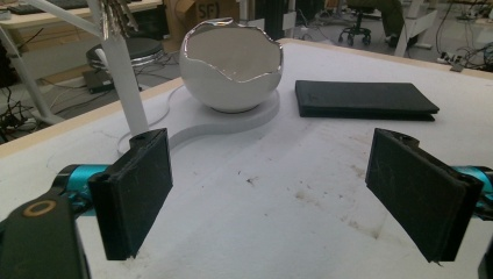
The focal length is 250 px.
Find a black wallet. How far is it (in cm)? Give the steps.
Pixel: (329, 99)
Edge pixels: (296, 98), (430, 102)
Span in the image = √((430 − 296)² + (102 − 98)²) = 134 px
Actual span ≈ 18.8 cm
Depth = focal length × actual span / span in the image = 250 × 18.8 / 134 = 35.1 cm
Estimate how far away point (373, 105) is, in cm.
34.9
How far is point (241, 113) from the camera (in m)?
0.340
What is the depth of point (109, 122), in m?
0.352
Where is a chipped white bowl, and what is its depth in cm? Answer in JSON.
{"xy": [230, 54], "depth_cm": 37.3}
